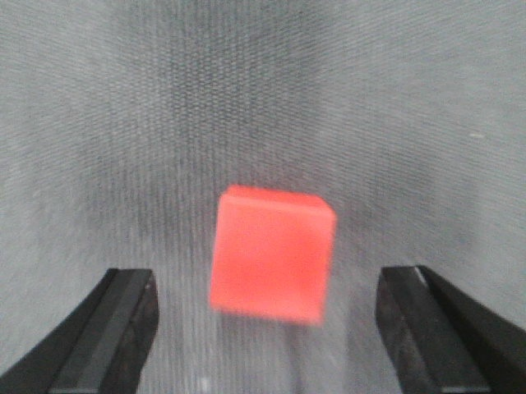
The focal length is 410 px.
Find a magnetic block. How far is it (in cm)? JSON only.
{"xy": [272, 254], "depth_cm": 12.1}
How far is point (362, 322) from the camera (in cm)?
16.0
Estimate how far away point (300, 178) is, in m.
0.154
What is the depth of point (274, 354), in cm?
16.0
